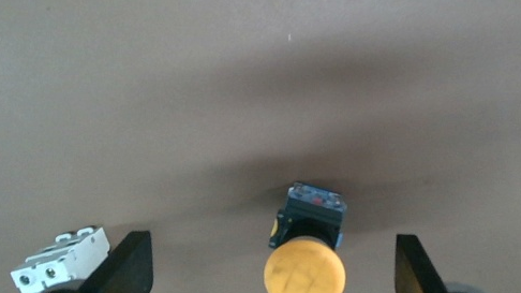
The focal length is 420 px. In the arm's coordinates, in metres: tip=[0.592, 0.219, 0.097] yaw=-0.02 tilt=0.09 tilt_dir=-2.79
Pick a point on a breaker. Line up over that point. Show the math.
Breaker: at (56, 263)
Where the gripper would land: (300, 163)
Error right in the picture ≈ -0.143 m
Error up in the picture ≈ -0.051 m
Picture right, in the arm's axes = (cos(yaw), sin(yaw)) = (cos(-0.02), sin(-0.02)) = (1.000, -0.020)
Picture up, in the arm's axes = (-sin(yaw), cos(yaw)) = (0.020, 1.000)
Move = error right · picture right + error up · picture up = -0.143 · (1.000, -0.020) + (-0.051) · (0.020, 1.000) = (-0.144, -0.048) m
New position = tip + move = (0.592, 0.219) + (-0.144, -0.048) = (0.448, 0.171) m
Distance to move = √((-0.144)² + (-0.048)²) = 0.152 m
Lined up to begin with (within 0.02 m)? 0.152 ≥ 0.02, so no
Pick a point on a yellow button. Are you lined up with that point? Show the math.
Yellow button: at (304, 273)
Where the gripper would land: (300, 163)
Error right in the picture ≈ 0.009 m
Error up in the picture ≈ -0.030 m
Picture right, in the arm's axes = (cos(yaw), sin(yaw)) = (cos(-0.02), sin(-0.02)) = (1.000, -0.020)
Picture up, in the arm's axes = (-sin(yaw), cos(yaw)) = (0.020, 1.000)
Move = error right · picture right + error up · picture up = 0.009 · (1.000, -0.020) + (-0.030) · (0.020, 1.000) = (0.008, -0.030) m
New position = tip + move = (0.592, 0.219) + (0.008, -0.030) = (0.600, 0.189) m
Distance to move = √(0.008² + (-0.030)²) = 0.031 m
Lined up (within 0.02 m)? 0.031 ≥ 0.02, so no
